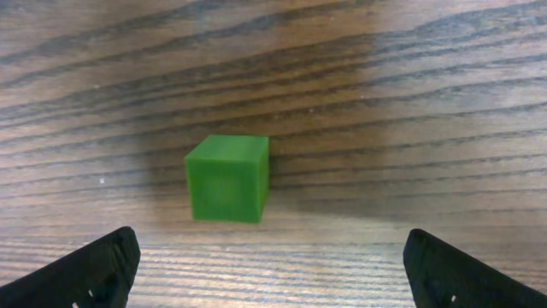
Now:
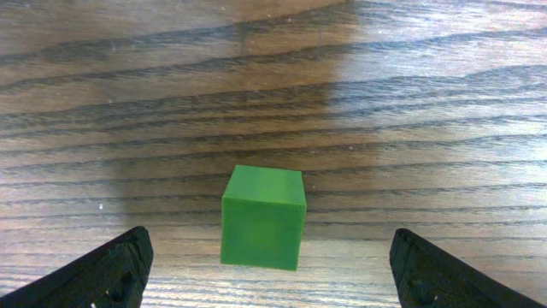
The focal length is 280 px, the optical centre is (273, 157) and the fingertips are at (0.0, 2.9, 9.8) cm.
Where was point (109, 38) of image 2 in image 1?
[88, 29]
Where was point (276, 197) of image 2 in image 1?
[234, 157]
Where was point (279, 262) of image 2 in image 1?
[241, 215]
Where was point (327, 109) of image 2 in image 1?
[283, 75]
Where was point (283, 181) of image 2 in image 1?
[246, 145]
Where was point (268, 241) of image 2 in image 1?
[230, 197]
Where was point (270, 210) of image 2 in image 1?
[227, 167]
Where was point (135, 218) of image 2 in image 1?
[131, 190]
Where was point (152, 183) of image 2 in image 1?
[141, 157]
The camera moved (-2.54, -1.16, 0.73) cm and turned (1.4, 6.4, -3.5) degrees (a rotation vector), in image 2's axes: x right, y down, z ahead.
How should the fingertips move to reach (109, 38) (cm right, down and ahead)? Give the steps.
Match in image 1: (88, 29)
Lens distortion: small
Corrected for the turn = (88, 29) rotated by (-1.4, -6.4, 3.5) degrees = (51, 14)
Disparity in x = 51 − 109 = -58 px
Pixels from centre = 51 − 273 = -222 px
Depth = (focal length × move right − pixels from centre × move ahead) ÷ disparity = (280 × (-2.54) − (-222) × 0.73) ÷ (-58) = (-711.2 − (-162.06)) ÷ (-58) = -549.14 ÷ (-58) = 9.5 cm
Right of the camera = (x − centre x) × depth ÷ focal length = (109 − 273) × 9.5 ÷ 280 = -5.6 cm
Down from the camera = (y − centre y) × depth ÷ focal length = (38 − 157) × 9.5 ÷ 280 = -4.0 cm
From the fingertips = (right, down, depth) − fingertips = (-5.6, -4.0, 9.5) − (0.0, 2.9, 9.8) = (-5.6, -6.9, -0.3) cm
Between the fingers? no
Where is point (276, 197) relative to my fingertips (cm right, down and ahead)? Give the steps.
Match in image 1: (234, 157)
Lens distortion: small
Corrected for the turn = (234, 157) rotated by (-1.4, -6.4, 3.5) degrees = (201, 161)
Disparity in x = 201 − 276 = -75 px
Pixels from centre = 201 − 273 = -72 px
Depth = (focal length × move right − pixels from centre × move ahead) ÷ disparity = (280 × (-2.54) − (-72) × 0.73) ÷ (-75) = (-711.2 − (-52.56)) ÷ (-75) = -658.64 ÷ (-75) = 8.8 cm
Right of the camera = (x − centre x) × depth ÷ focal length = (276 − 273) × 8.8 ÷ 280 = 0.1 cm
Down from the camera = (y − centre y) × depth ÷ focal length = (197 − 157) × 8.8 ÷ 280 = 1.3 cm
From the fingertips = (right, down, depth) − fingertips = (0.1, 1.3, 8.8) − (0.0, 2.9, 9.8) = (0.1, -1.6, -1.0) cm
Between the fingers? no
